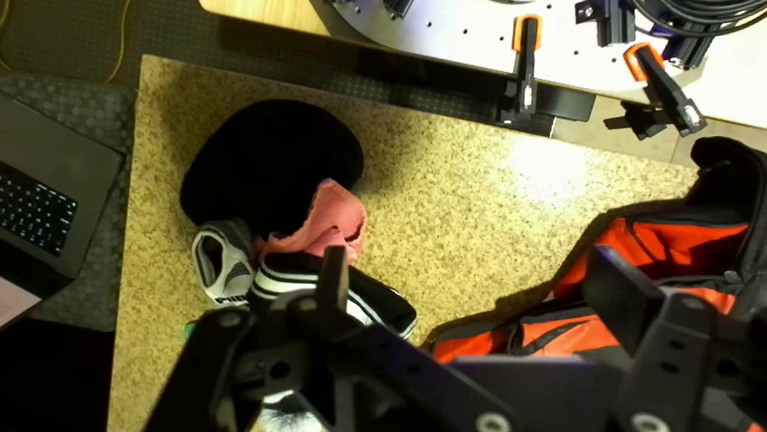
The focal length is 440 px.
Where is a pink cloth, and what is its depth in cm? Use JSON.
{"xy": [337, 219], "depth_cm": 50.0}
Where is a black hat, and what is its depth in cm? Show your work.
Pixel: (283, 146)
Endpoints: (196, 224), (336, 118)
Apparent span = sqrt((336 - 196)**2 + (224 - 118)**2) = 176 px
True span ~ 19.7 cm
Distance = focal length * true span / apparent span = 440 * 19.7 / 176 = 49.2 cm
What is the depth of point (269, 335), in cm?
11.1
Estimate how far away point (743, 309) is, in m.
0.40
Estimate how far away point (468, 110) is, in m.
1.26
